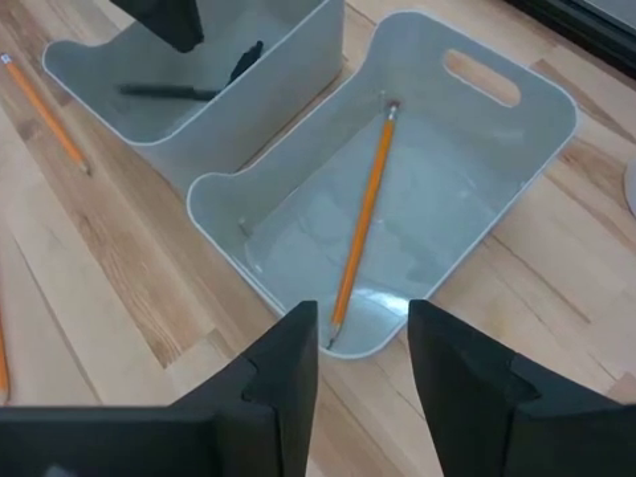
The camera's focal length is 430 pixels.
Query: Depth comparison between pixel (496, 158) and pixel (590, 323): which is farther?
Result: pixel (496, 158)
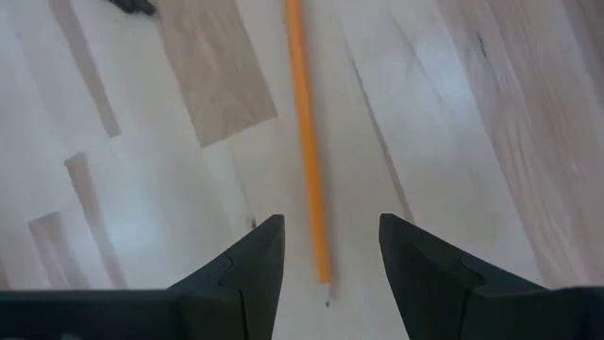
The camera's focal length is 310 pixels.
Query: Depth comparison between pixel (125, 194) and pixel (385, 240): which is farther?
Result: pixel (125, 194)
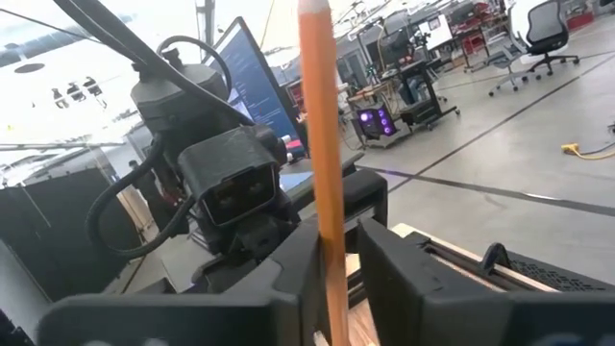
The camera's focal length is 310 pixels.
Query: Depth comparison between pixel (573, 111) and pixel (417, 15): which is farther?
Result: pixel (417, 15)
